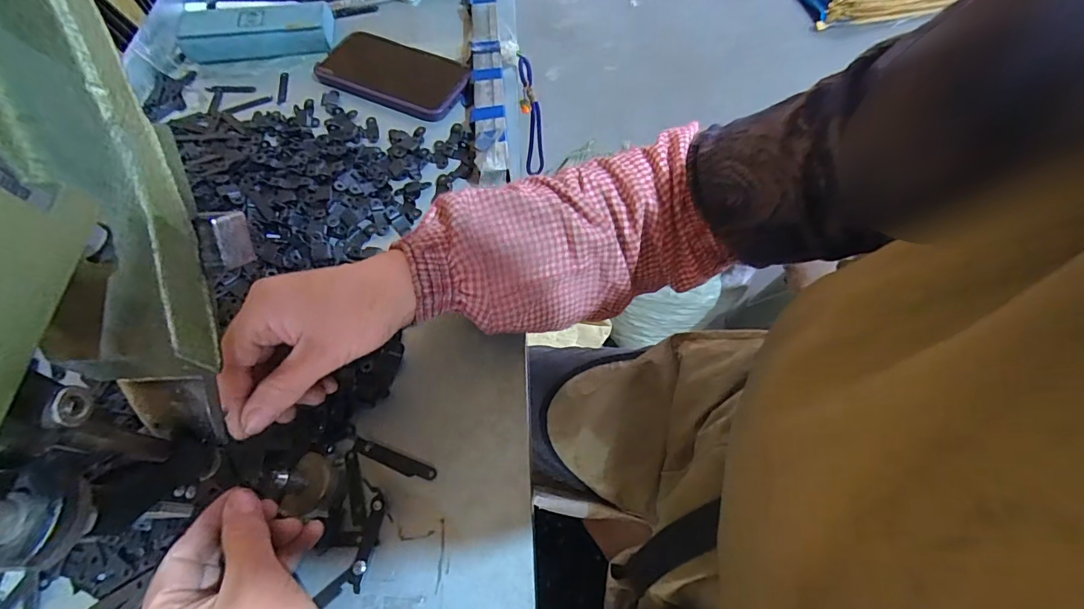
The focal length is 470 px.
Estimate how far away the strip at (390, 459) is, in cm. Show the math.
Opposite edges: (354, 443), (435, 478)
Actual span across the view ~ 6.2 cm
Span in pixels = sqrt((435 - 354)**2 + (478 - 443)**2) = 88 px
Distance = focal length * actual span / span in pixels = 470 * 6.2 / 88 = 33.1 cm
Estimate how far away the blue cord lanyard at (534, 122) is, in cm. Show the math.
Opposite edges: (526, 57), (536, 175)
Actual span across the view ~ 14.2 cm
Span in pixels = sqrt((536 - 526)**2 + (175 - 57)**2) = 118 px
Distance = focal length * actual span / span in pixels = 470 * 14.2 / 118 = 56.6 cm
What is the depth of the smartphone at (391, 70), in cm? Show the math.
Opposite edges: (328, 53), (459, 98)
Actual span across the view ~ 14.9 cm
Span in pixels = sqrt((459 - 328)**2 + (98 - 53)**2) = 139 px
Distance = focal length * actual span / span in pixels = 470 * 14.9 / 139 = 50.4 cm
